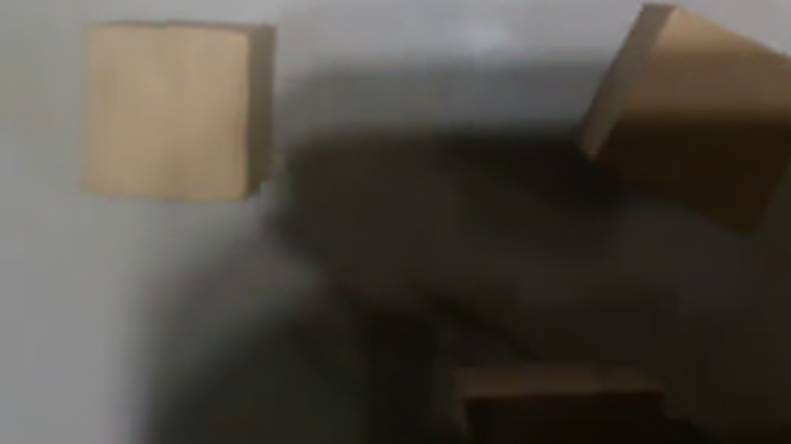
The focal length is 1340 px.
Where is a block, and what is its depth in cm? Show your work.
Location: (706, 108)
Endpoints: (664, 192), (742, 36)
Size in pixels = sqrt((742 - 664)**2 + (192 - 36)**2) = 174 px
True size ~ 2.9 cm
Depth = focal length * true size / size in pixels = 1340 * 2.9 / 174 = 22.3 cm
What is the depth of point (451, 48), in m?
0.26
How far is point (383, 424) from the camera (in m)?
0.27
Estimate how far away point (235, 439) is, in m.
0.27
